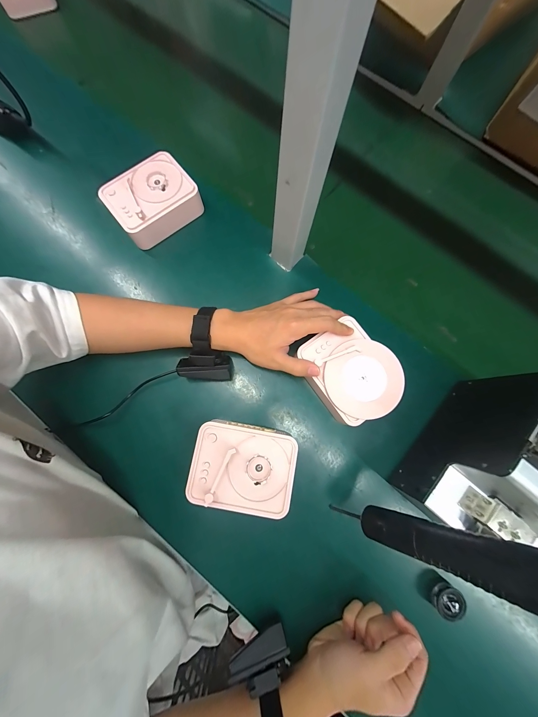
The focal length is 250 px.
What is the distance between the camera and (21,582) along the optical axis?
16.0 centimetres

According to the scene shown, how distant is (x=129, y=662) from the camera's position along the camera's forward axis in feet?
0.63

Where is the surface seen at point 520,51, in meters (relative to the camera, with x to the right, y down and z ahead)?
(0.535, -0.653, 0.537)

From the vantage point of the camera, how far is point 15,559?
0.529 ft

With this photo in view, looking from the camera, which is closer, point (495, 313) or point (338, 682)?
point (338, 682)

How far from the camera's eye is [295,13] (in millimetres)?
154

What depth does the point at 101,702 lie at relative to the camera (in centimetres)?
16.2

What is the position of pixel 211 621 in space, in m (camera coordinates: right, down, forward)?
(-0.093, 0.425, 0.410)

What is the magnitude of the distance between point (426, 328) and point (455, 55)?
0.46 metres

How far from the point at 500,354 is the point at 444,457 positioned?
0.23 meters

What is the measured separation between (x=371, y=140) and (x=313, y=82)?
1.239ft

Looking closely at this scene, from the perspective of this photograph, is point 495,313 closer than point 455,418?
No

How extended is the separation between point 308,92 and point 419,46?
0.57m

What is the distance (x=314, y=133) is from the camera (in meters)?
0.21

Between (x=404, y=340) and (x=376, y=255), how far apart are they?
154 millimetres

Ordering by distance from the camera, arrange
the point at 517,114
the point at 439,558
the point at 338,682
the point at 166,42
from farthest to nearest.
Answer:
the point at 166,42 > the point at 517,114 > the point at 338,682 > the point at 439,558

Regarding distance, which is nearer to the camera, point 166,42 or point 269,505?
point 269,505

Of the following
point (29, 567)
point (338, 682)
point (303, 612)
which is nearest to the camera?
point (29, 567)

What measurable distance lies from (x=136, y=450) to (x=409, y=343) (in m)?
0.43

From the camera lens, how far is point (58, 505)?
0.22 metres

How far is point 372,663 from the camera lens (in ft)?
0.81

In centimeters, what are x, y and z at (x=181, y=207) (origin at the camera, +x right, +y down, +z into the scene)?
(-13.1, -22.6, 37.9)

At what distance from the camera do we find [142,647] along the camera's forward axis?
212mm
